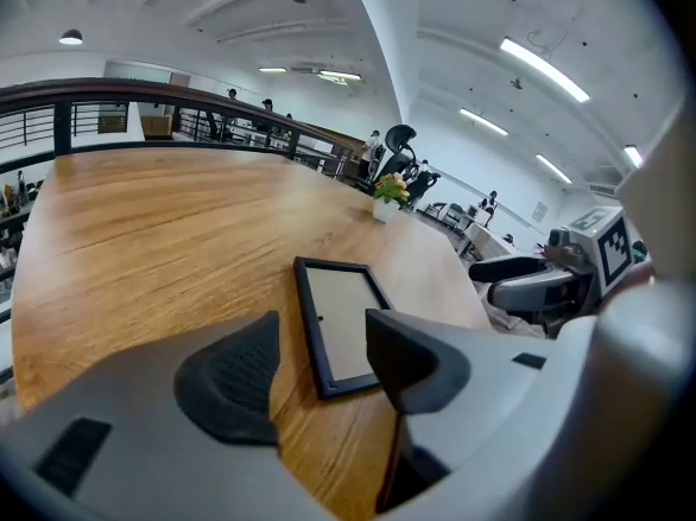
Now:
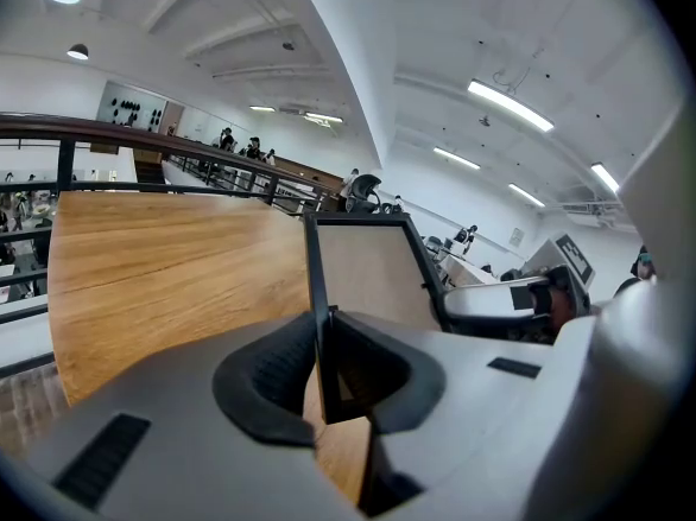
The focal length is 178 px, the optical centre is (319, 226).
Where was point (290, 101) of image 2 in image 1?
[302, 60]
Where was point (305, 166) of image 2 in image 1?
[322, 128]
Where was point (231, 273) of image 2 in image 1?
[265, 224]
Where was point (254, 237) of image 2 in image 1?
[285, 187]
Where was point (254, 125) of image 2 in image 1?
[264, 87]
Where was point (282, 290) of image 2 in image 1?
[333, 244]
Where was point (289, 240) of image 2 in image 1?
[323, 192]
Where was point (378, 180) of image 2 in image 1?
[413, 132]
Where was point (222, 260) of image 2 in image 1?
[252, 209]
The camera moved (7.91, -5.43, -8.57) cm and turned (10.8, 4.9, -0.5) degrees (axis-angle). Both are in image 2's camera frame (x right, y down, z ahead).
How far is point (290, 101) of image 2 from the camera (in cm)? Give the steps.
In image 1: (302, 60)
Lens distortion: too large to triangulate
Depth ≈ 490.3 cm
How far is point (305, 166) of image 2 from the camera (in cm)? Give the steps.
In image 1: (322, 128)
Lens distortion: small
With the camera's turn undone = (322, 128) rotated by (-10.8, -4.9, 0.5) degrees = (308, 168)
Disparity in x = 308 - 305 = 3 px, too small to triangulate
Depth ≈ 547.7 cm
